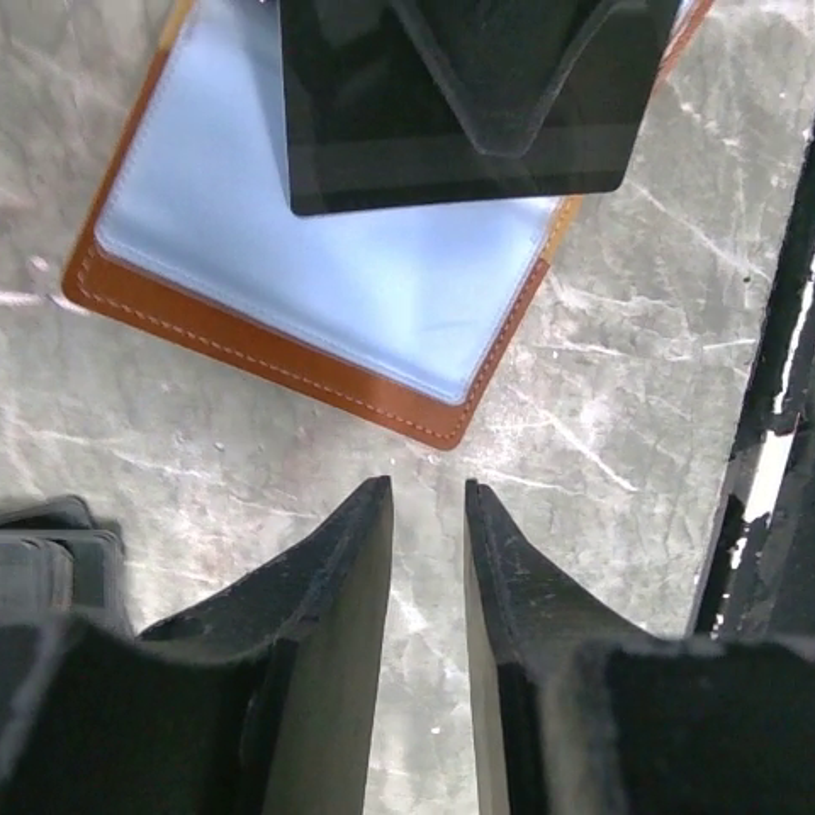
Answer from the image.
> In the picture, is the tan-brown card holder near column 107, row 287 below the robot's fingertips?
no
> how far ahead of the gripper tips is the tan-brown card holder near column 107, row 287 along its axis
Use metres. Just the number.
0.050
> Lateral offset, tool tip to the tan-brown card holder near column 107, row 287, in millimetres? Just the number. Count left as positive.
77
